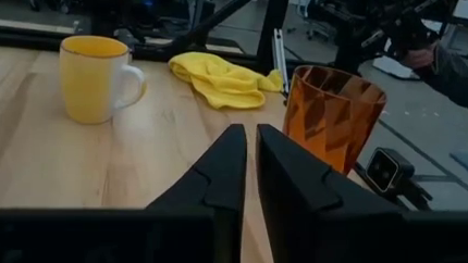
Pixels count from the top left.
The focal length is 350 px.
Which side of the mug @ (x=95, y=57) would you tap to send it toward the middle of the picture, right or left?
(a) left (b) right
(a)
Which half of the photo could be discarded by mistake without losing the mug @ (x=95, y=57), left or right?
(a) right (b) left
(a)
